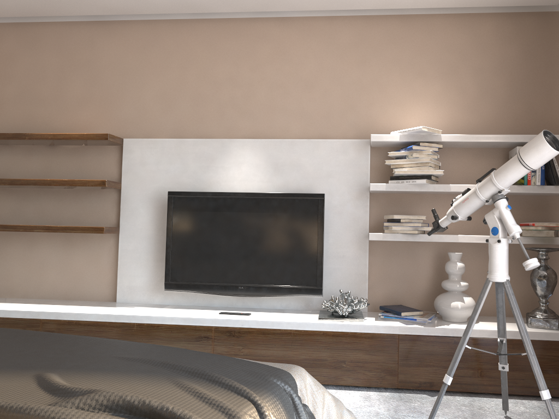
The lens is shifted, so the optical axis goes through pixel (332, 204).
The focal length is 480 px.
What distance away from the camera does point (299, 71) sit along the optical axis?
137 inches

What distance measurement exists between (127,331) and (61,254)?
100 cm

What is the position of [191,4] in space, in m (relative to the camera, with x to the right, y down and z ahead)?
(-0.98, -1.40, 3.35)

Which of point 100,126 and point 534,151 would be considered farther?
point 100,126

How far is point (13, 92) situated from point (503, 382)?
13.0 ft

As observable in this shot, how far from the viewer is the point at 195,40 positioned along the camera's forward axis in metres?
3.57

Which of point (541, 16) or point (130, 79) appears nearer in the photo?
point (541, 16)

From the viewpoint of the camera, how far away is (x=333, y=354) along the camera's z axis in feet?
9.54

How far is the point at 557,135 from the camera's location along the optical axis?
10.0 feet

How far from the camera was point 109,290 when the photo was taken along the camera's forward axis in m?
3.53

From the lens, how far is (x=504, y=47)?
335 centimetres

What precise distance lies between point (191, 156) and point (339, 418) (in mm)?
2527

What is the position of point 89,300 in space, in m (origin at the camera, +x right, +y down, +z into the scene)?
(-1.79, 0.71, 3.54)

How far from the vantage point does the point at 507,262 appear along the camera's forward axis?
7.25 ft

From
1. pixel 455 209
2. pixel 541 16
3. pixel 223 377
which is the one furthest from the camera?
pixel 541 16

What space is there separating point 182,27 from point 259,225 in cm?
163

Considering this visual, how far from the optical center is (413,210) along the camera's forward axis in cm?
335

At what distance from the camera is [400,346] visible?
2.87 m

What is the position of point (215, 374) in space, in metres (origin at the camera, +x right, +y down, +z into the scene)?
(-0.27, 0.39, 1.11)

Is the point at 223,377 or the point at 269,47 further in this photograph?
the point at 269,47

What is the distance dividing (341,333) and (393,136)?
1.30 meters

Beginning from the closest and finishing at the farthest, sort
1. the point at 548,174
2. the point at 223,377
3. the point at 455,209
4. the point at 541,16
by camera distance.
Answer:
the point at 223,377 < the point at 455,209 < the point at 548,174 < the point at 541,16

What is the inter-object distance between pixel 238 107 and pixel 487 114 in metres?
1.78
